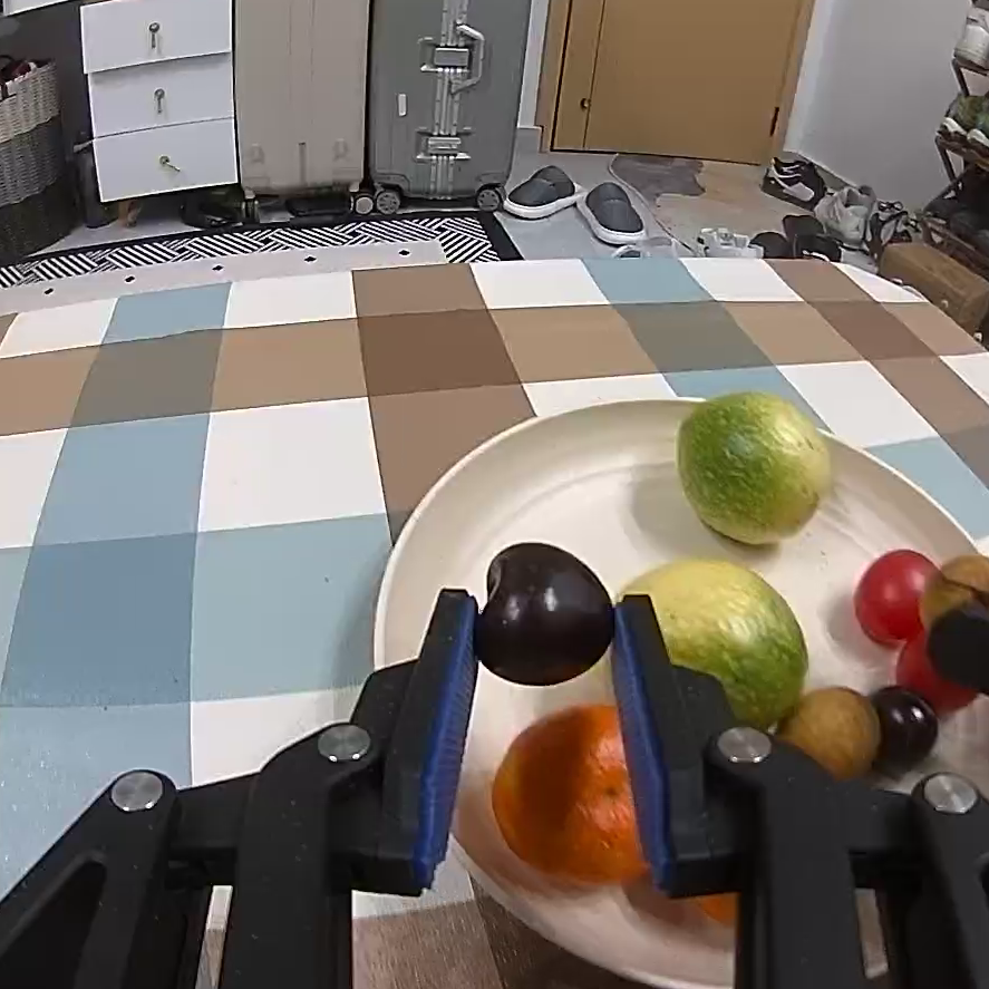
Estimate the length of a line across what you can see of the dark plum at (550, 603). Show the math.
Physical span ≈ 2.5 cm
Opposite edges: (532, 686), (562, 550)
Apparent span = √((562 − 532)² + (686 − 550)²) = 139 px
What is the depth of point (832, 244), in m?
1.45
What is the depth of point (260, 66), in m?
1.23
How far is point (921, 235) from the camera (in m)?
1.51
